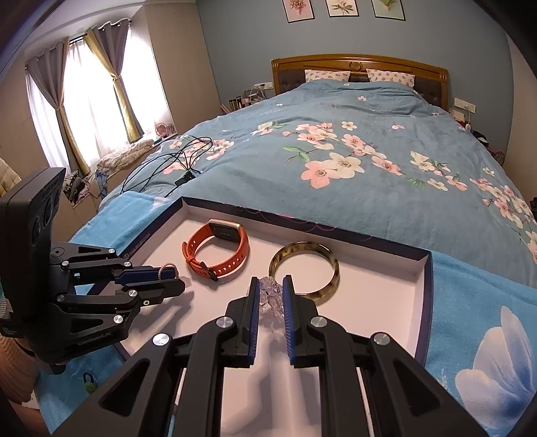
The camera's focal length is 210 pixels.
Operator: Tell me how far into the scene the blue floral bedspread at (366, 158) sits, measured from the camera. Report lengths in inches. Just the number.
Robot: 17.9
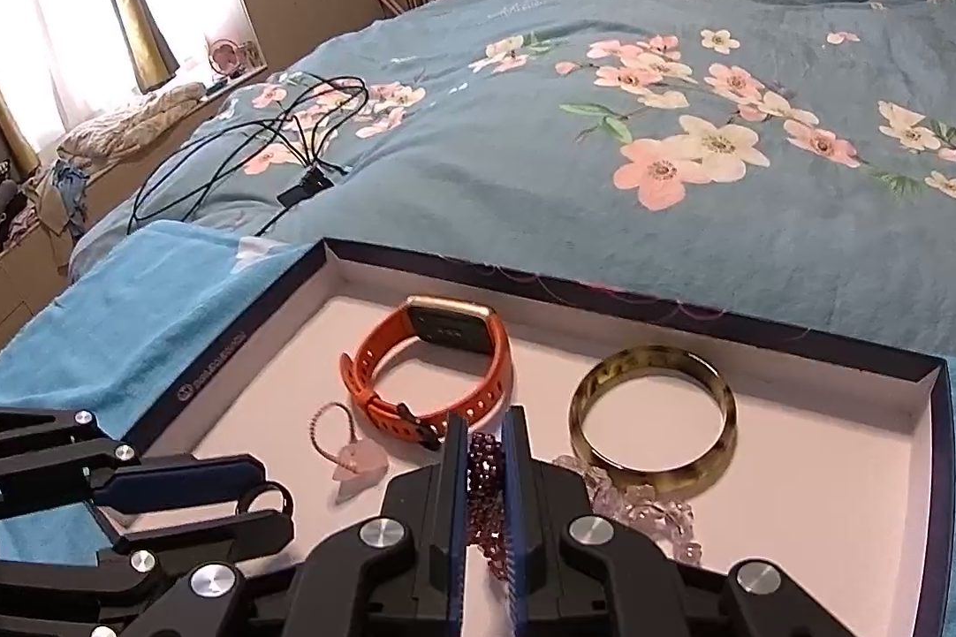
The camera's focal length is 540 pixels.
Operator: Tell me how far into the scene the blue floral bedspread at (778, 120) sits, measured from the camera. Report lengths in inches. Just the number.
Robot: 18.9
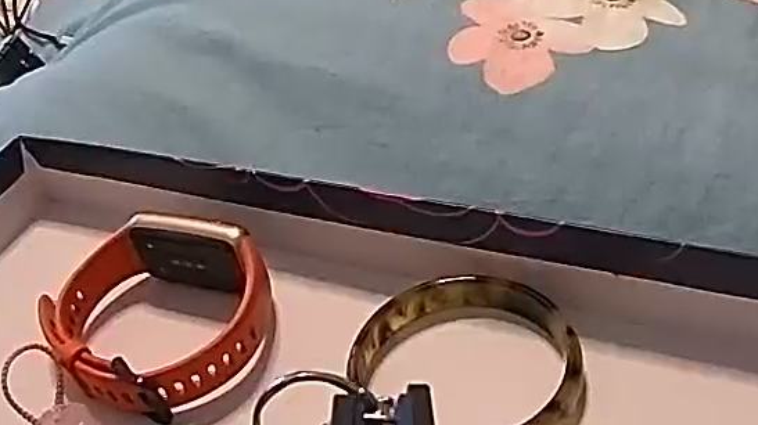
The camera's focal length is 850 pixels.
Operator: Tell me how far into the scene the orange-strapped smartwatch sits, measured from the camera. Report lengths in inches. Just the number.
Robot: 10.0
